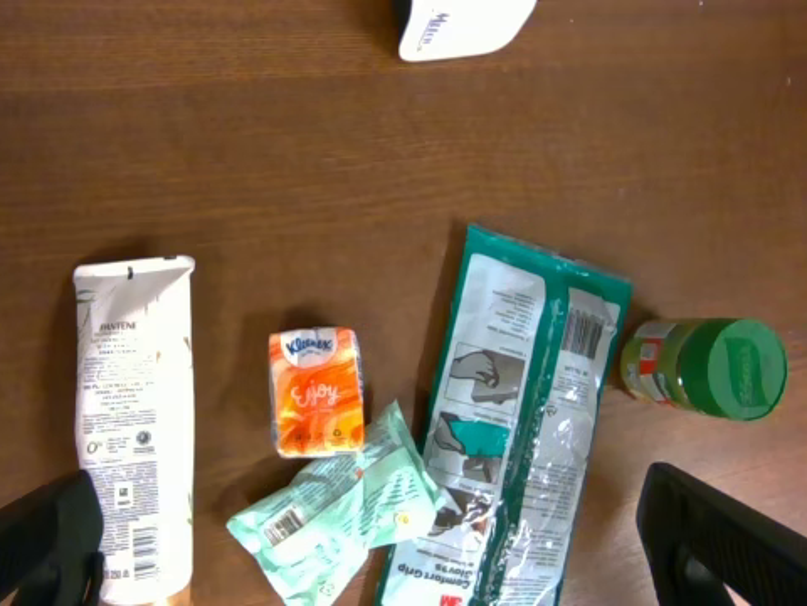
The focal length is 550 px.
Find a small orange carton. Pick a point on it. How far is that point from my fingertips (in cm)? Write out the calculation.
Where the fingertips would meet: pixel (367, 497), depth ≈ 9.5 cm
Small orange carton: pixel (316, 381), depth ≈ 33.1 cm
Ahead = object depth - fingertip depth = 33.1 - 9.5 = 23.6 cm
Right of the fingertips ≈ -3.3 cm
Down from the fingertips ≈ 1.3 cm
Straight-line distance = √(ahead² + right² + down²) = √(23.6² + (-3.3)² + 1.3²) = 23.9 cm
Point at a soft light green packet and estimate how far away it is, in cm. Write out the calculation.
Location: (355, 505)
Edges: (264, 573), (421, 460)
Apparent size = √((421 - 264)² + (573 - 460)²) = 193 px
Real size ≈ 11.8 cm
Depth = focal length · real size / apparent size = 550 · 11.8 / 193 = 33.6 cm
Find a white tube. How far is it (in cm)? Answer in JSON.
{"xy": [133, 293], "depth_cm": 31.1}
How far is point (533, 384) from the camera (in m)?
0.38
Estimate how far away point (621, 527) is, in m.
0.42
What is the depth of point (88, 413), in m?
0.30
